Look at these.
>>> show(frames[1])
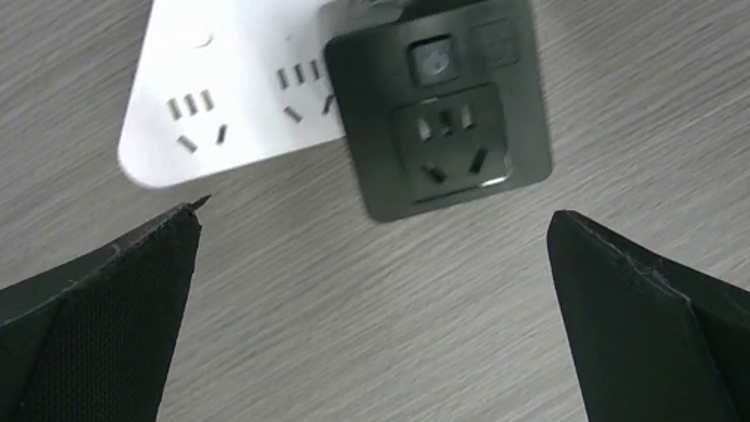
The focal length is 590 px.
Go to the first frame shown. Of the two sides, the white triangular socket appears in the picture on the left.
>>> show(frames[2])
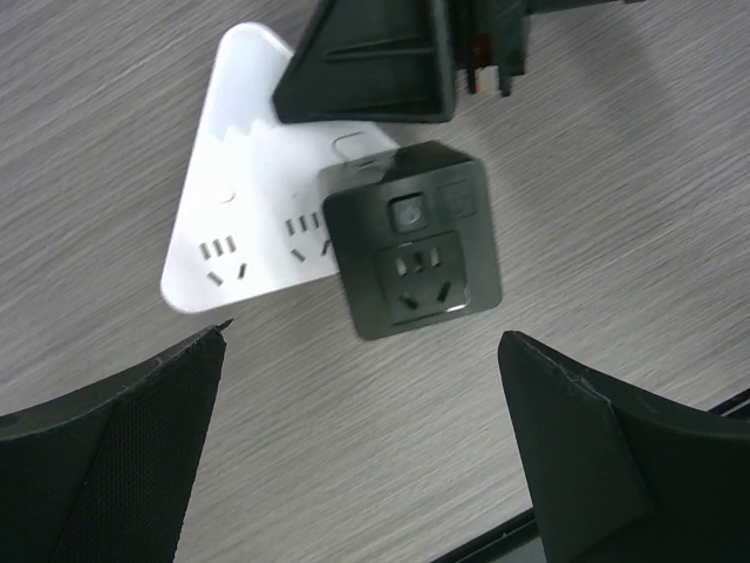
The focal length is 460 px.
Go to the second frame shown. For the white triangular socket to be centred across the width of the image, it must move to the right.
